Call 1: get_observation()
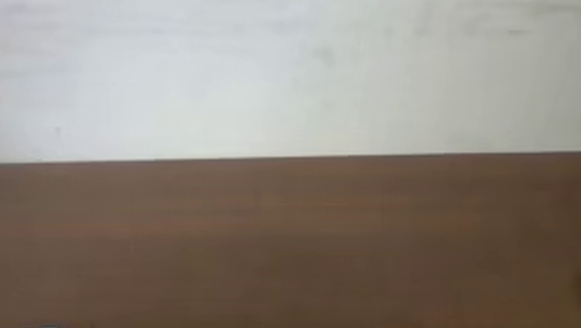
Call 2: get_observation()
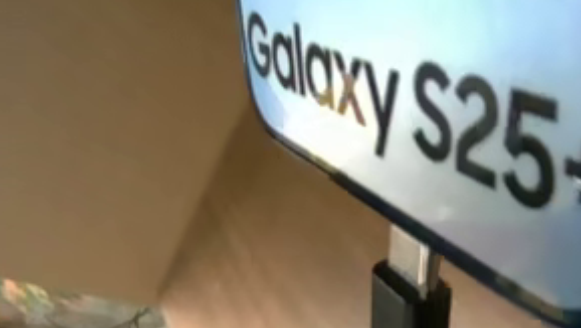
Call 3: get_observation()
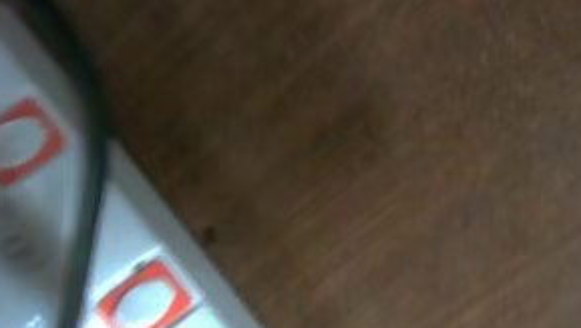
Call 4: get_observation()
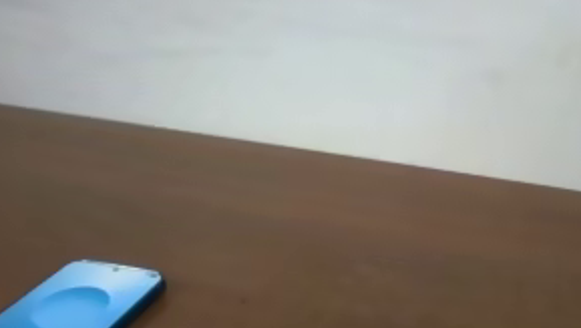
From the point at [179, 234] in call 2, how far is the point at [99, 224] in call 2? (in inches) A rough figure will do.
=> Measured in 3D, the distance from the point at [179, 234] in call 2 to the point at [99, 224] in call 2 is 4 inches.
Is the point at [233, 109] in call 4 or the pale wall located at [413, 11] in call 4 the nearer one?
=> Comparing the point at [233, 109] in call 4 and the pale wall located at [413, 11] in call 4, the smaller distance from the camera belongs to the pale wall located at [413, 11] in call 4.
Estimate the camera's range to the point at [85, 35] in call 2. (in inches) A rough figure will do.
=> The estimated depth of the point at [85, 35] in call 2 from the camera is 29 inches.
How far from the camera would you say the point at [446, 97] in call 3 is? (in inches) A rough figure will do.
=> The scene depth at the point at [446, 97] in call 3 is 7 inches.
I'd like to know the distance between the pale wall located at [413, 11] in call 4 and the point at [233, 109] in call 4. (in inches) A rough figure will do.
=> From the pale wall located at [413, 11] in call 4 to the point at [233, 109] in call 4 it is 9 inches.
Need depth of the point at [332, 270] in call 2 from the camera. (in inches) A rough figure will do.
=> The point at [332, 270] in call 2 has a depth from the camera of 24 inches.
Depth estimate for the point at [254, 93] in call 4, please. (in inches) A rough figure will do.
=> The point at [254, 93] in call 4 is at a depth of 27 inches.
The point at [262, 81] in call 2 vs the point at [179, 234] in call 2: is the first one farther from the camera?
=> no
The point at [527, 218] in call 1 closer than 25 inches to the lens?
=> yes
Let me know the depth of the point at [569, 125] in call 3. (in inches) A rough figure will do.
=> The camera sees the point at [569, 125] in call 3 at a depth of 7 inches.
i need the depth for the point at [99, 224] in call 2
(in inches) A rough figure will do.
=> By my estimate, the point at [99, 224] in call 2 is 33 inches from the camera.
